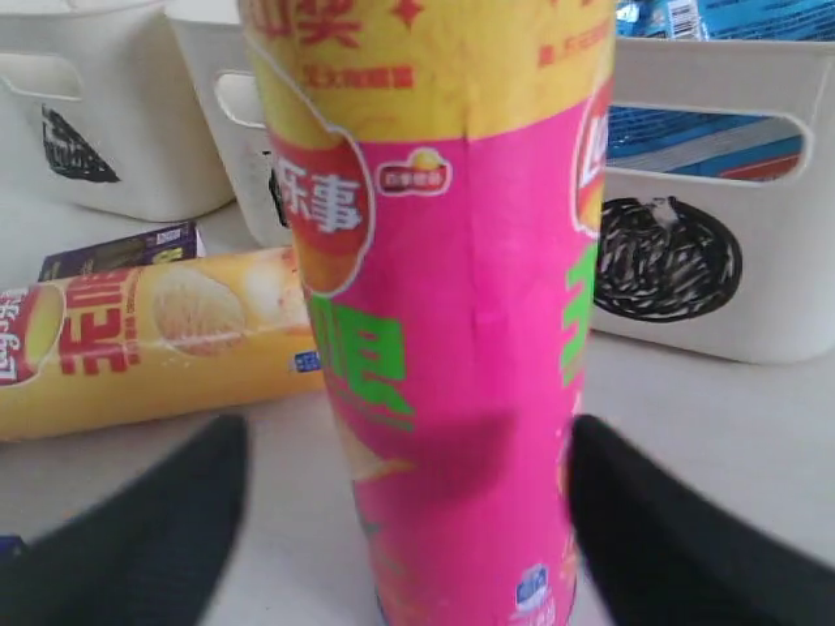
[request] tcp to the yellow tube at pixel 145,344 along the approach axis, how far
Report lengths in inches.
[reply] 5.4 inches.
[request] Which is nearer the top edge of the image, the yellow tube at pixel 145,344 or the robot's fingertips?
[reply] The yellow tube at pixel 145,344.
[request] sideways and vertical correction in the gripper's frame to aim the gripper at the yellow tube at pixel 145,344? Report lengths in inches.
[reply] 4.2 inches to the left, then 1.7 inches down.
